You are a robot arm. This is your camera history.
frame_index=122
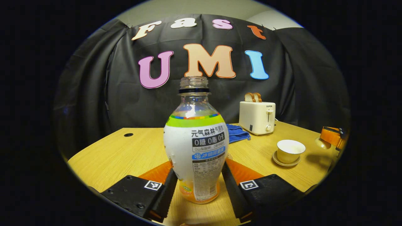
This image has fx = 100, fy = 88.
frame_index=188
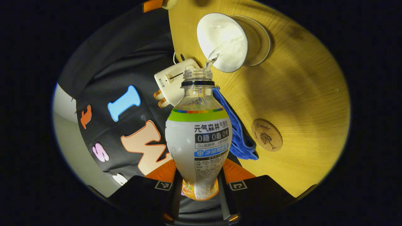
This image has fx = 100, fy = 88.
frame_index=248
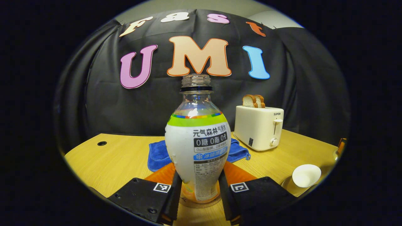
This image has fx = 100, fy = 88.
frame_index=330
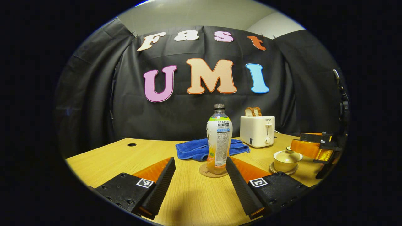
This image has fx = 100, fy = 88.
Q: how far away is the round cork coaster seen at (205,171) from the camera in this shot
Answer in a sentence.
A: The round cork coaster seen at (205,171) has a depth from the camera of 261 mm.
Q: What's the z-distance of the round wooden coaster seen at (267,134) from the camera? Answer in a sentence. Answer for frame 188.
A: The distance from the camera to the round wooden coaster seen at (267,134) is 207 mm.
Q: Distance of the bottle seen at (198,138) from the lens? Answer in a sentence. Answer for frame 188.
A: From the lens, the bottle seen at (198,138) is about 68 mm away.
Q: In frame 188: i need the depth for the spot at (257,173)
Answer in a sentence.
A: The estimated depth of the spot at (257,173) from the camera is 379 mm.
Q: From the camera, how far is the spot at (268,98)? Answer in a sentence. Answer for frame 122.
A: The distance between the camera and the spot at (268,98) comes out to 721 mm.
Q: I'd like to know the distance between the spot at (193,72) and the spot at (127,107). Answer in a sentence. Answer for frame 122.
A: As the crow flies, the spot at (193,72) to the spot at (127,107) is 649 mm.
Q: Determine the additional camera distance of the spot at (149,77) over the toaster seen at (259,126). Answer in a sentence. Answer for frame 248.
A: Measured from the camera, the spot at (149,77) sits behind the toaster seen at (259,126) by 226 mm.
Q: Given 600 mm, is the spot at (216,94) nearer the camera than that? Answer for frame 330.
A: No
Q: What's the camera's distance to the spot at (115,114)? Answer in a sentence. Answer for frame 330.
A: The distance between the camera and the spot at (115,114) comes out to 704 mm.
